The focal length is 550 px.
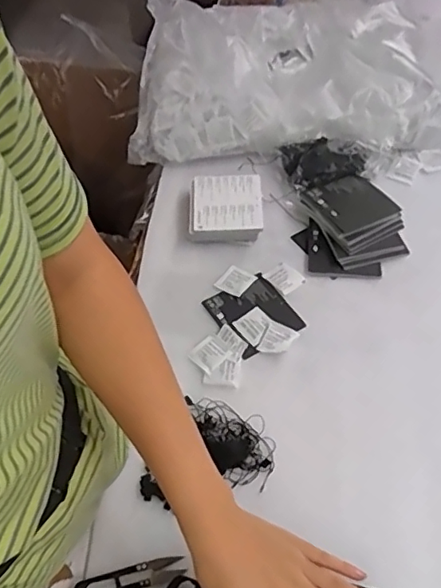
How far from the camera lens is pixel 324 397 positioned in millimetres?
597

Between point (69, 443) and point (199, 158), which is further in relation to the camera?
point (199, 158)

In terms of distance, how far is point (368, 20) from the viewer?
97.5 cm

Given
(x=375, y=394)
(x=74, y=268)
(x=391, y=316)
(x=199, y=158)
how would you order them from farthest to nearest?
(x=199, y=158)
(x=391, y=316)
(x=375, y=394)
(x=74, y=268)

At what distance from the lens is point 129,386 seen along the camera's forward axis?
391 mm

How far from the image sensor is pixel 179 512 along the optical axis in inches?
15.76

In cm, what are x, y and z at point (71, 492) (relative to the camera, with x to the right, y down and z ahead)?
(-11.4, 15.2, 40.5)

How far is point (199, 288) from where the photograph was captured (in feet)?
2.320

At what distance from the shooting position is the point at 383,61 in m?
0.895

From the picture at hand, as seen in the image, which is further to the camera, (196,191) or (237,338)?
(196,191)

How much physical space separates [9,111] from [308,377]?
1.395ft

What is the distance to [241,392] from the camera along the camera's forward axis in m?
0.604

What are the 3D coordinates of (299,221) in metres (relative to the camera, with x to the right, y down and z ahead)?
(0.107, -0.097, 0.765)

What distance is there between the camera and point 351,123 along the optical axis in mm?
806

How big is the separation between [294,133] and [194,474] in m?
0.567

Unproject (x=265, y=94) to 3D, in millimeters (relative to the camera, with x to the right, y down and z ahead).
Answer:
(64, -288, 838)

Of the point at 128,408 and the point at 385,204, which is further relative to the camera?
the point at 385,204

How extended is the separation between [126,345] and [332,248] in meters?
0.397

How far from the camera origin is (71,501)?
0.403 meters

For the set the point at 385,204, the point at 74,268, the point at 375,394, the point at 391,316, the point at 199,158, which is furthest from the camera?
the point at 199,158

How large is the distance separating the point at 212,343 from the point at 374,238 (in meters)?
0.257

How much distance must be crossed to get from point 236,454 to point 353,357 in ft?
0.605

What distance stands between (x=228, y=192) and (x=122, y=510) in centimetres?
43.3
